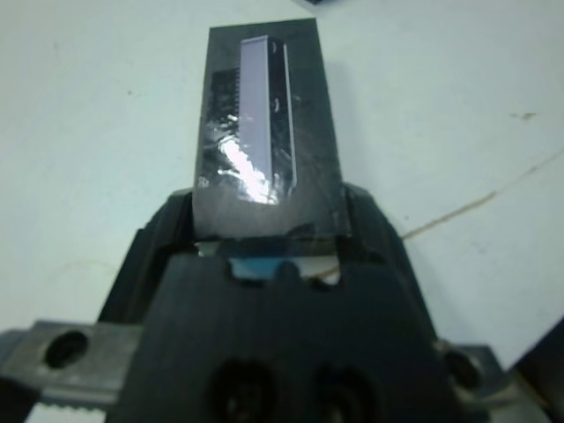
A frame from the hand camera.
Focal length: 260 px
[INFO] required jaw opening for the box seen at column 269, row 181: 5 cm
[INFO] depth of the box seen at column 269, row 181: 9 cm
